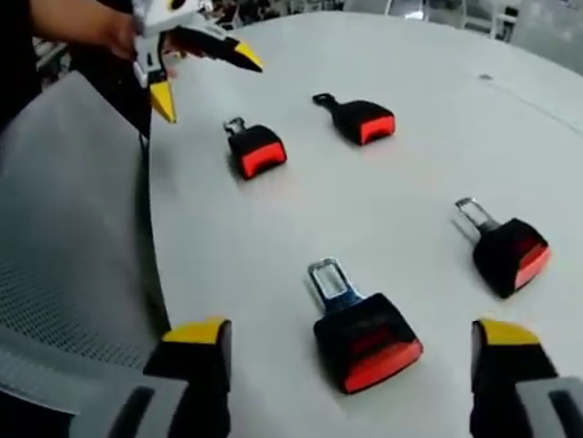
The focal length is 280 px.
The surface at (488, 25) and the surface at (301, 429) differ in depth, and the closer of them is the surface at (301, 429).
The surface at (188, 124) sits 16.3 inches from the camera.
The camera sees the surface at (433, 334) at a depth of 5.6 inches.
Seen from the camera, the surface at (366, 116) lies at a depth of 10.5 inches.
